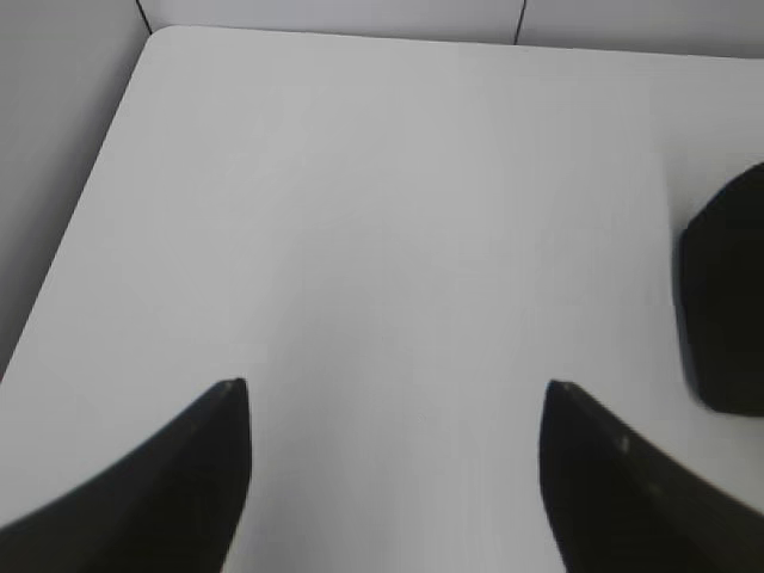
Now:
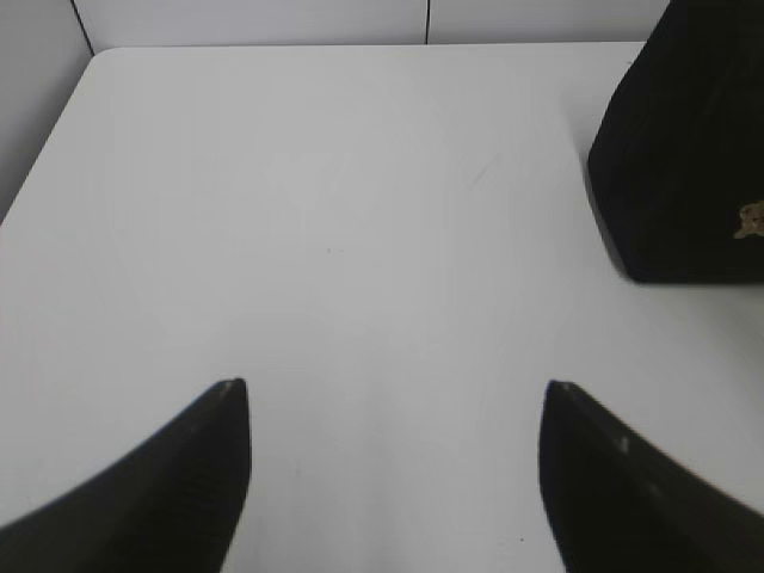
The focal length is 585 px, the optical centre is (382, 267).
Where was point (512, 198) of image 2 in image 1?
[587, 280]
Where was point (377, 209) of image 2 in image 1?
[438, 280]
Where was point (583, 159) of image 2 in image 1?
[674, 231]
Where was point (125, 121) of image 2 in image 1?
[183, 132]
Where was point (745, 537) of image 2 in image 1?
on the gripper
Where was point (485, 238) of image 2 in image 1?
[550, 332]
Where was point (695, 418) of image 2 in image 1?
out of view
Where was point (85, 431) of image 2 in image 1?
hidden
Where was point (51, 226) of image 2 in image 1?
[107, 270]
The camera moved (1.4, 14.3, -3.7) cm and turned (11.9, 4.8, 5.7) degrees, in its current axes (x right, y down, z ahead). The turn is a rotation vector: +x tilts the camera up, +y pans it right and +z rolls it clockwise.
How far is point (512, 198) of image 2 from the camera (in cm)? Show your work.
Same point in image 1: (587, 280)
Lens distortion: small
Without the rotation = (587, 280) rotated by (-11.9, -4.8, -5.7) degrees = (544, 384)
Parallax in y = 384 − 198 = 186 px
Pixels from centre = 384 − 267 = 117 px
Depth = (focal length × move down − pixels from centre × move ahead) ÷ parallax = (585 × 14.3 − 117 × (-3.7)) ÷ 186 = (8365.5 − (-432.9)) ÷ 186 = 8798.4 ÷ 186 = 47.3 cm
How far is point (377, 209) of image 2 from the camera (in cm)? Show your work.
Same point in image 1: (438, 280)
Lens distortion: small
Without the rotation = (438, 280) rotated by (-11.9, -4.8, -5.7) degrees = (397, 400)
Parallax in y = 400 − 209 = 191 px
Pixels from centre = 400 − 267 = 133 px
Depth = (focal length × move down − pixels from centre × move ahead) ÷ parallax = (585 × 14.3 − 133 × (-3.7)) ÷ 191 = (8365.5 − (-492.1)) ÷ 191 = 8857.6 ÷ 191 = 46.4 cm
